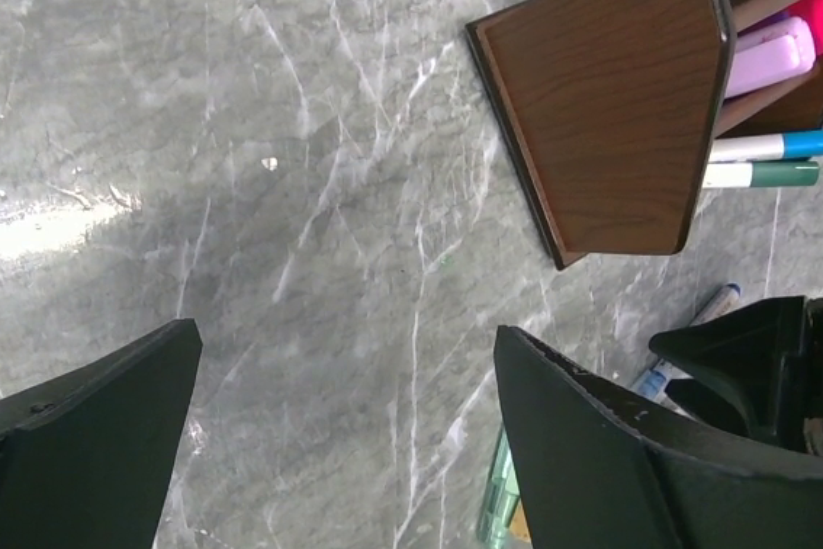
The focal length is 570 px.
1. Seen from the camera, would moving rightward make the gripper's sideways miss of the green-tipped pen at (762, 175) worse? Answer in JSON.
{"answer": "no"}
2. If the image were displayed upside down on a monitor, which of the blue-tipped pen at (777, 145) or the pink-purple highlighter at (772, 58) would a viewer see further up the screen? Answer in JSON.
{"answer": "the blue-tipped pen"}
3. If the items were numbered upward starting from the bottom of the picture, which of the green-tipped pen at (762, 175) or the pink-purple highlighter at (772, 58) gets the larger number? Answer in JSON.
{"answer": "the pink-purple highlighter"}
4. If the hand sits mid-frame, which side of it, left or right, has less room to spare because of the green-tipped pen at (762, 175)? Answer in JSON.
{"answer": "right"}
